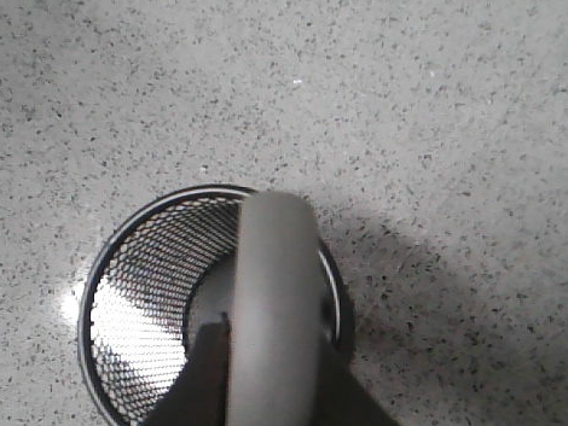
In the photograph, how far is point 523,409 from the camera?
25.8cm

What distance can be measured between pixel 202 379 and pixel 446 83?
0.243m

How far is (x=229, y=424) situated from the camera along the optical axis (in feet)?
0.247

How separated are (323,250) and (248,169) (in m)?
0.120

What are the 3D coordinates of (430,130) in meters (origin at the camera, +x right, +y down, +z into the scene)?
(0.071, -0.040, 0.292)

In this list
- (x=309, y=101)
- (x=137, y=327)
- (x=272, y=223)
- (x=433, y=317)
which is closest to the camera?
(x=272, y=223)

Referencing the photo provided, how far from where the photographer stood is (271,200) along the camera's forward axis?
8.1 centimetres

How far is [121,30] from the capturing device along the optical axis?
334mm

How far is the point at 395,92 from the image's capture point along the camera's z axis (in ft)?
0.982

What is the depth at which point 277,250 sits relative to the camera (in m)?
0.075

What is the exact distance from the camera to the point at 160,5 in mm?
334

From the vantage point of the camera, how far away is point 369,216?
0.287m

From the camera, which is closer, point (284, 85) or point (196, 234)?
point (196, 234)

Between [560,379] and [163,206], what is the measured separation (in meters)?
0.183

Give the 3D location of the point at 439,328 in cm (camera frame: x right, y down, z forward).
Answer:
(7.0, 5.2, 27.1)

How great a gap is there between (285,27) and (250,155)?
0.074 metres

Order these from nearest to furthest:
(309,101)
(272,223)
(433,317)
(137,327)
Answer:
(272,223) → (137,327) → (433,317) → (309,101)

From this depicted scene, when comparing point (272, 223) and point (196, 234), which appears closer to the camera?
point (272, 223)

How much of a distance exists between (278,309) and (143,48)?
0.288m

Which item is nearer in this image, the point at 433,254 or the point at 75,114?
the point at 433,254

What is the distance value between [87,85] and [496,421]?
267 mm

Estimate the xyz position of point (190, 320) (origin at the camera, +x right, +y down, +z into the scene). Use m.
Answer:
(-0.045, 0.052, 0.285)

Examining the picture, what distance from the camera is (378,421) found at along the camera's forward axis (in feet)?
0.258
